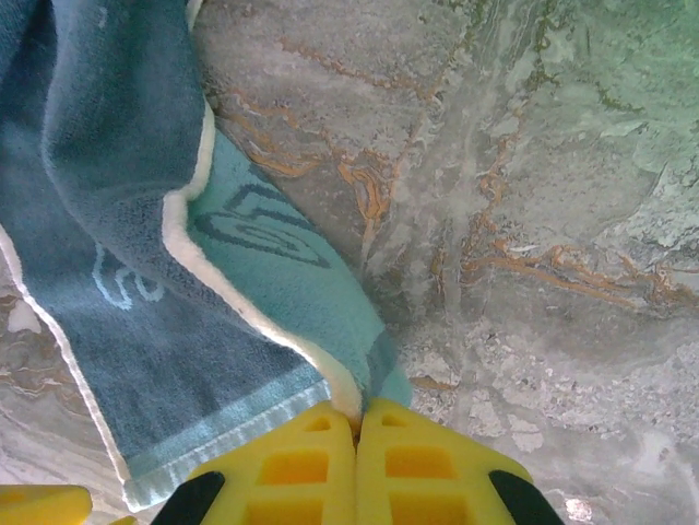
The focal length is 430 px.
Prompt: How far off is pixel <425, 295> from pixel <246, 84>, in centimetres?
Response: About 12.6 centimetres.

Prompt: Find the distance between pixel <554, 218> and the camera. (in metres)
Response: 0.169 metres.

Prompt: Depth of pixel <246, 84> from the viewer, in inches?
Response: Around 7.7 inches.

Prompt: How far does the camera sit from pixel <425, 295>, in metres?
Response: The camera is 0.181 metres from pixel <425, 295>.

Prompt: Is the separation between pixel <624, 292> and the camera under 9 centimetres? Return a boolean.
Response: False

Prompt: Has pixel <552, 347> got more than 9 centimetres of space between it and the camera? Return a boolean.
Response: True

